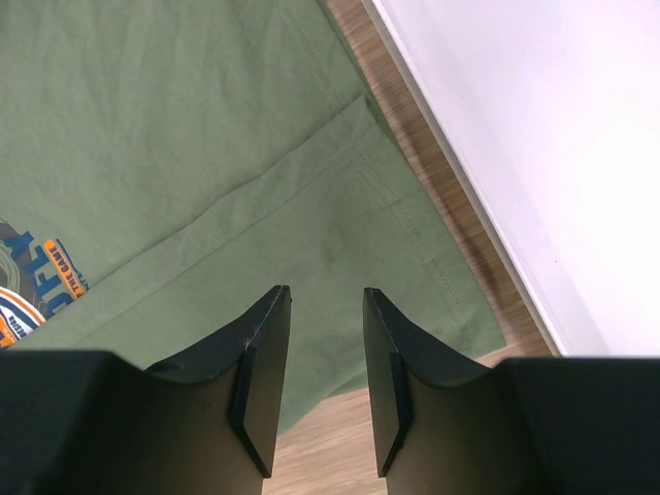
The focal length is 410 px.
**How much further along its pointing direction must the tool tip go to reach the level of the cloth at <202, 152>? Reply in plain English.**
About 12.5 cm, forward only.

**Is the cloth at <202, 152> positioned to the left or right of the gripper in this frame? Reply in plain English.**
For the cloth at <202, 152>, it's left.

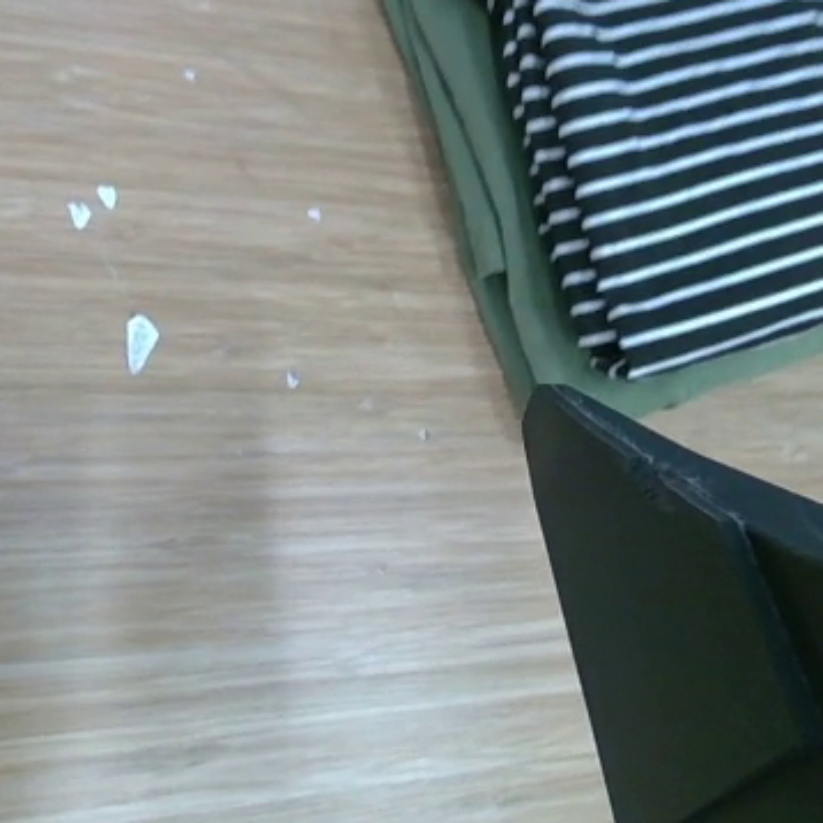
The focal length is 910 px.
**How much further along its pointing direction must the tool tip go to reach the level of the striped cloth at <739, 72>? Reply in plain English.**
About 15.9 cm, forward only.

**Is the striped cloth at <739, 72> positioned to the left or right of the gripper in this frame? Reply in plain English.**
For the striped cloth at <739, 72>, it's right.

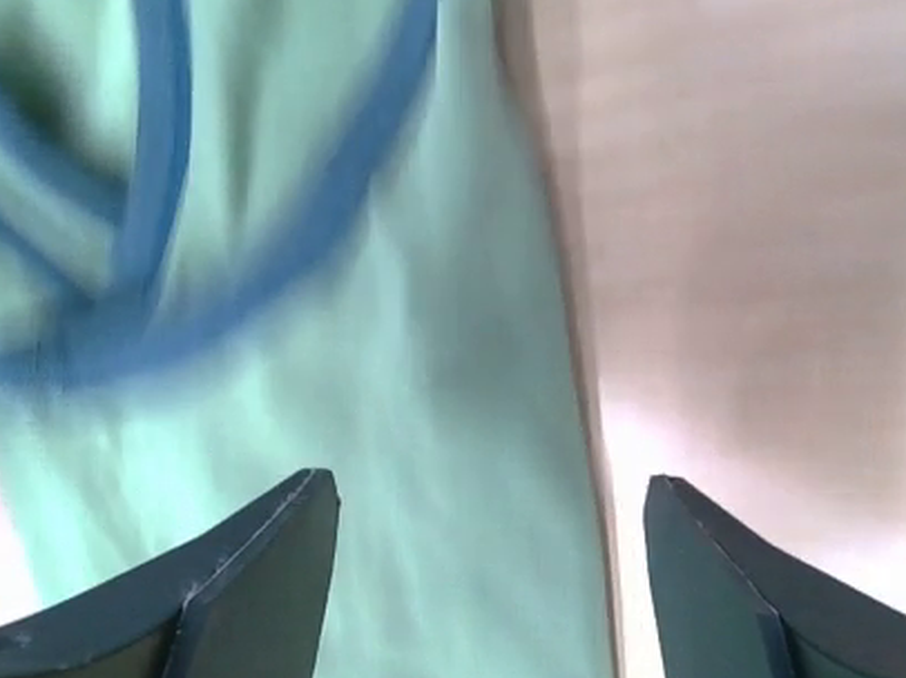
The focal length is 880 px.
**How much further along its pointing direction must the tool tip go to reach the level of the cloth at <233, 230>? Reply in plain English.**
About 7.7 cm, forward only.

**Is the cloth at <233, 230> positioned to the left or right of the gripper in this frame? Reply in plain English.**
For the cloth at <233, 230>, it's left.

